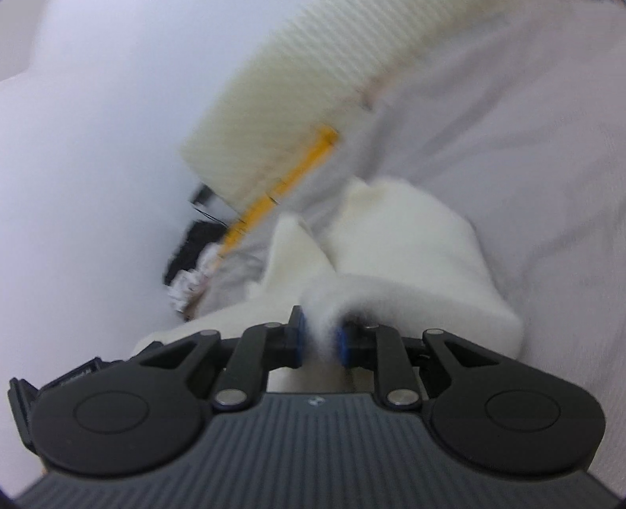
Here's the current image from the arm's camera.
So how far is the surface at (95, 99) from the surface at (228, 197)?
approx. 1021 millimetres
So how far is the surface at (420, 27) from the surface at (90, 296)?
approx. 1803 millimetres
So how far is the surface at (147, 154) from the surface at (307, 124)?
approx. 927 millimetres
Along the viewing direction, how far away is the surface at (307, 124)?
approx. 1026 millimetres
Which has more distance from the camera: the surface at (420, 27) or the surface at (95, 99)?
the surface at (95, 99)
